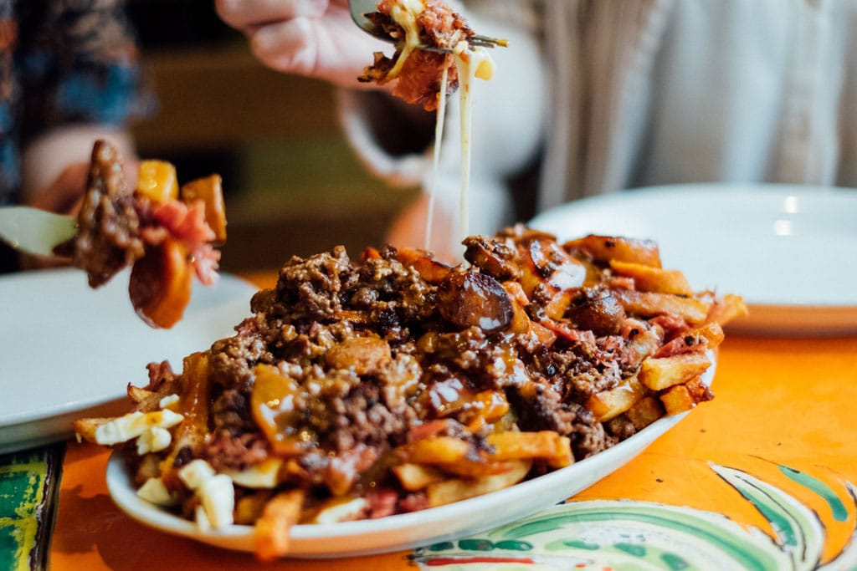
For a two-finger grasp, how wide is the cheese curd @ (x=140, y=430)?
It's about 0.017 metres across.

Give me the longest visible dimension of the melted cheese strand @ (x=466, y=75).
Around 0.090 metres, longest side.

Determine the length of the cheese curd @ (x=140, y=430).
0.035 metres end to end.

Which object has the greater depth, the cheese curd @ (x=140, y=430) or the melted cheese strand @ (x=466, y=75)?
The melted cheese strand is the farther one.

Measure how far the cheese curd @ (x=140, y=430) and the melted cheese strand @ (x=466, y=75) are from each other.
Somewhere around 0.218 metres.

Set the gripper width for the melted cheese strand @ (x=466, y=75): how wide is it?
About 0.004 metres.

